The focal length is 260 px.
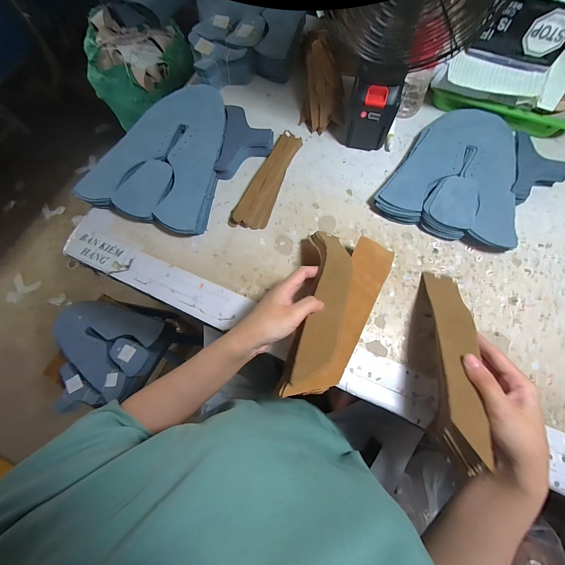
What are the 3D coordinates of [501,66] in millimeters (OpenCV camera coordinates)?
(362, -358, 430)

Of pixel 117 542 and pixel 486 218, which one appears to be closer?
pixel 117 542

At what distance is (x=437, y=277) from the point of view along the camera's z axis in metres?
0.378

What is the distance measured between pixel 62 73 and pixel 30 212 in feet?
2.942

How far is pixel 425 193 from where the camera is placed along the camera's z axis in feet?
1.342

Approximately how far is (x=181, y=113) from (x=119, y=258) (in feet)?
0.956

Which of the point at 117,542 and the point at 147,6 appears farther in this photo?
the point at 147,6

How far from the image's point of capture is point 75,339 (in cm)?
68.7

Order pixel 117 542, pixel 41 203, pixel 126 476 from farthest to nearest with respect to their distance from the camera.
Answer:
pixel 41 203, pixel 126 476, pixel 117 542

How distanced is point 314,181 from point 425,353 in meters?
0.324

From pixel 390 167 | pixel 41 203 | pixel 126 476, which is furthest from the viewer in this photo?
pixel 41 203

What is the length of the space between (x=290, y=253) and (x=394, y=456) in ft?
1.397

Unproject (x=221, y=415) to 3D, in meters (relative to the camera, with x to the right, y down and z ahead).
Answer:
(-0.061, 0.133, 0.253)

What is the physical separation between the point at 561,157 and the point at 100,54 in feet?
4.291

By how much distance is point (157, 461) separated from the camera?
186 mm

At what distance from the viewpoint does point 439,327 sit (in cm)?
30.8

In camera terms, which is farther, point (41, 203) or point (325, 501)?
point (41, 203)

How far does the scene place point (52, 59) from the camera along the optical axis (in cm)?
152.0

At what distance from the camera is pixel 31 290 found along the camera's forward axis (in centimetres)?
131.8

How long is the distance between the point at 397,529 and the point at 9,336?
1.843m

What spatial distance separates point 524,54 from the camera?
1.332 ft

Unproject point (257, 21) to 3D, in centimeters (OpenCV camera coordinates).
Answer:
(-5.0, -51.6, 51.1)

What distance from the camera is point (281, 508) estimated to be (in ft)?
0.565
